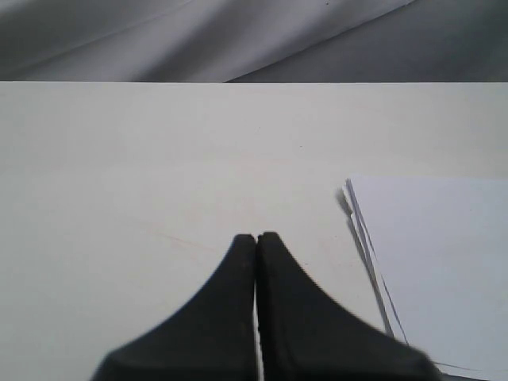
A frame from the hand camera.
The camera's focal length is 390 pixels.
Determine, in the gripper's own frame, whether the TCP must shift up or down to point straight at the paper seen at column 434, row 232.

down

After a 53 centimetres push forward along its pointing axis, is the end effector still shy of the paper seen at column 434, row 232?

no

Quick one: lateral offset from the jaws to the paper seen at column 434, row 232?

right 172 millimetres

